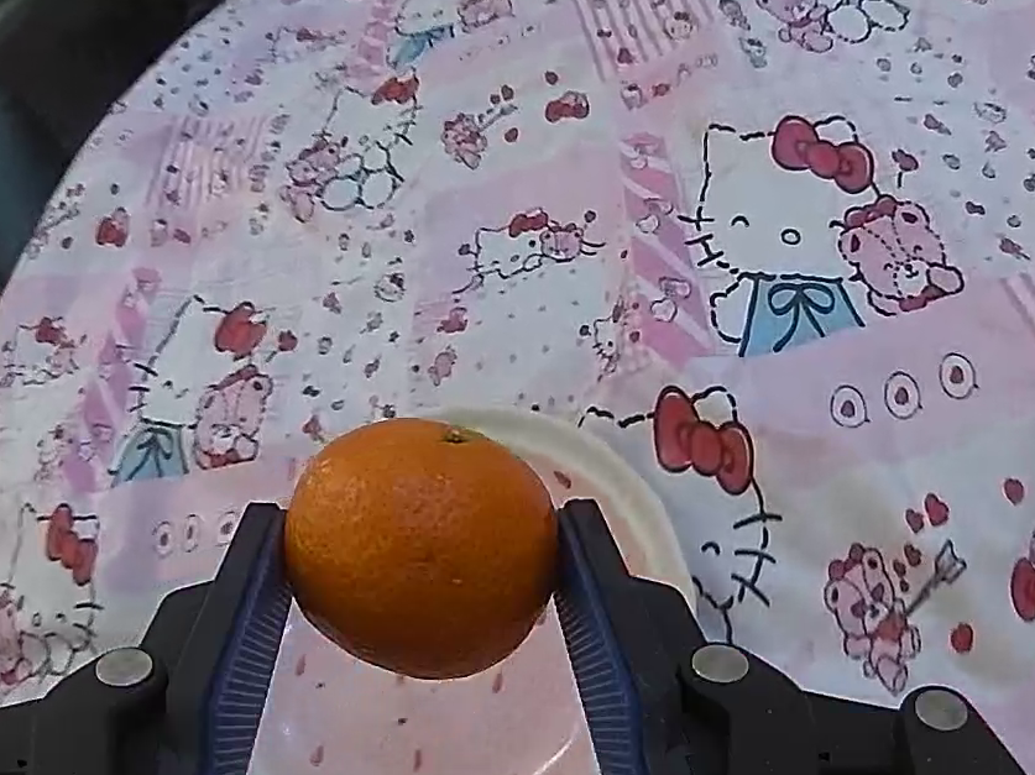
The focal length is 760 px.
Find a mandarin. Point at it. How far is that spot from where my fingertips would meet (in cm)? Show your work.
Where the fingertips would meet: at (427, 538), depth ≈ 12.9 cm
Mandarin: at (422, 530), depth ≈ 10.0 cm
Forward = object depth − fingertip depth = 10.0 − 12.9 = -2.9 cm
Right of the fingertips ≈ -0.1 cm
Down from the fingertips ≈ -0.9 cm
Distance = √(forward² + right² + down²) = √((-2.9)² + (-0.1)² + (-0.9)²) = 3.0 cm
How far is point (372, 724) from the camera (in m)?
0.275
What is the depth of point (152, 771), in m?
0.062
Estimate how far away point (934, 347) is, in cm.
23.8
